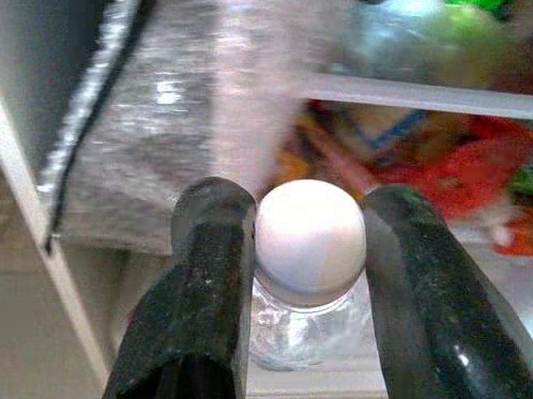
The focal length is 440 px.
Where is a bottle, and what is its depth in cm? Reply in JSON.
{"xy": [322, 217], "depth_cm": 9.2}
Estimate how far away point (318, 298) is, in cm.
9.0
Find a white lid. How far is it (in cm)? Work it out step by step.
Pixel: (310, 244)
Edge pixels: (310, 180), (310, 305)
Size in the image = 305 - 180 = 125 px
Physical size ≈ 2.7 cm
Distance = focal length * physical size / size in the image = 440 * 2.7 / 125 = 9.5 cm
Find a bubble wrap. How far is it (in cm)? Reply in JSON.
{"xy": [203, 103], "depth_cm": 24.3}
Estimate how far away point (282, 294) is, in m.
0.091
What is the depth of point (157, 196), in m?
0.290
